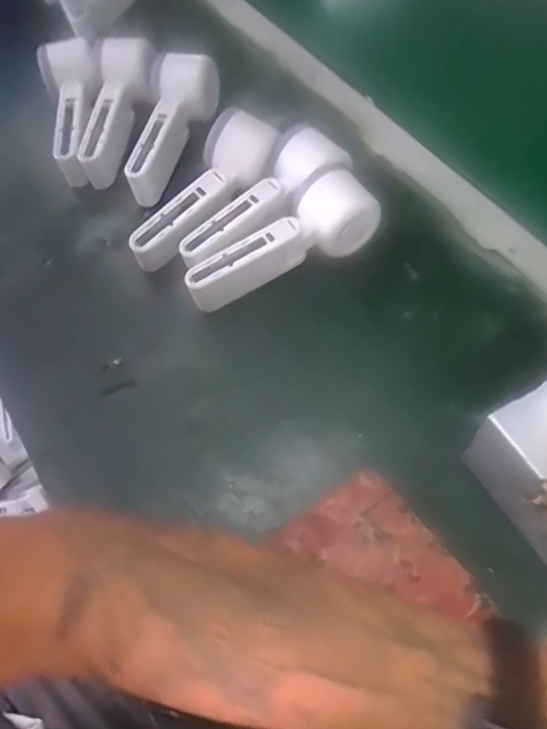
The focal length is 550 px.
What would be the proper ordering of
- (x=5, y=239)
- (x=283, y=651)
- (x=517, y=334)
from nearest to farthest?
1. (x=283, y=651)
2. (x=517, y=334)
3. (x=5, y=239)

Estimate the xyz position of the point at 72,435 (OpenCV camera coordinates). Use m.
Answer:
(-0.153, 0.054, 0.415)

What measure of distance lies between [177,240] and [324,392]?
173mm

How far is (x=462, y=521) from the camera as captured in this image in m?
0.36

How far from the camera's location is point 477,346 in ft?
1.40

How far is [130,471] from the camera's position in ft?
1.31

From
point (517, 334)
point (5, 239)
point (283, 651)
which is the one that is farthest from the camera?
point (5, 239)

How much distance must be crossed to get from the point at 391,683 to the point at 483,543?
0.17 meters

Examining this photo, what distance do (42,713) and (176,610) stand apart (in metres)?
0.30

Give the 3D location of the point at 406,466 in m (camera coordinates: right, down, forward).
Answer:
(0.093, 0.072, 0.386)

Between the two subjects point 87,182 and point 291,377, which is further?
point 87,182

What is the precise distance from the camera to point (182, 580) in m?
0.23

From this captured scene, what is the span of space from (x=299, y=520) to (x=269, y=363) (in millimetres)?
129

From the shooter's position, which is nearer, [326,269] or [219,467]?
[219,467]

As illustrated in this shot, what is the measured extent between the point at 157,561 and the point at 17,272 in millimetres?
331

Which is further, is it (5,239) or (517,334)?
(5,239)

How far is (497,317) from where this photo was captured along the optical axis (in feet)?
1.44

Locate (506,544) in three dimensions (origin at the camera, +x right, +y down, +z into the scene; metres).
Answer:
(0.149, 0.115, 0.350)

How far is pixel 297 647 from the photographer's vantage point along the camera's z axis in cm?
22.3

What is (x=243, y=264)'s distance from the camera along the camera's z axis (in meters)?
0.43

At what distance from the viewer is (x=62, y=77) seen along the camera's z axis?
0.52m

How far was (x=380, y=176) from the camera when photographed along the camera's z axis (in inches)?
18.57

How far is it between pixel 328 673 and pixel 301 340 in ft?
0.82
